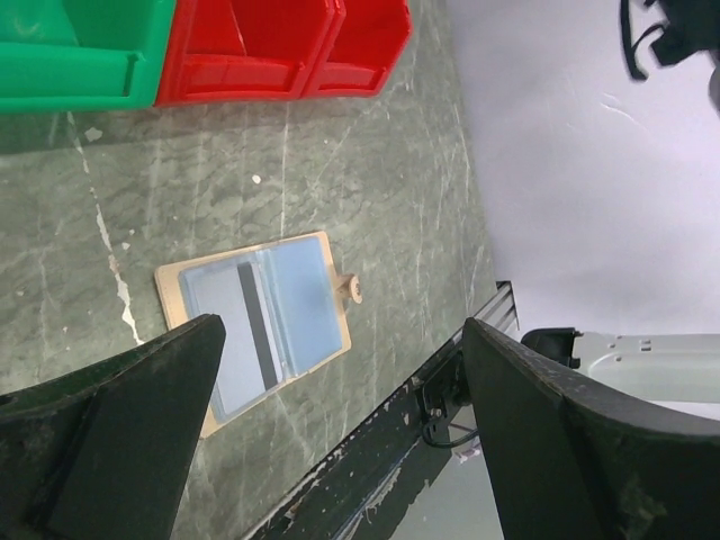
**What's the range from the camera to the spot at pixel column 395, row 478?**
I'd estimate 42.3 cm.

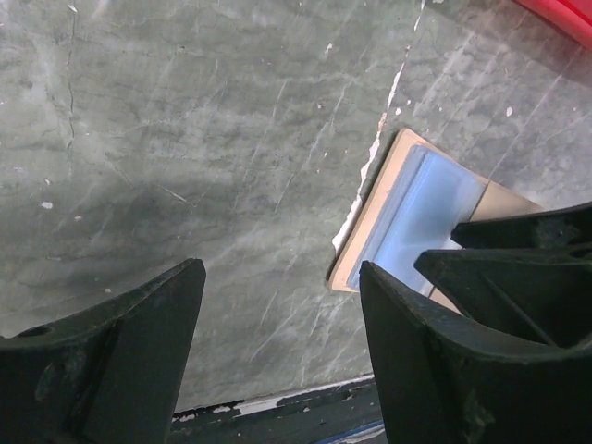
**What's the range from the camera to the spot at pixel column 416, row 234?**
I'd estimate 24.0 cm.

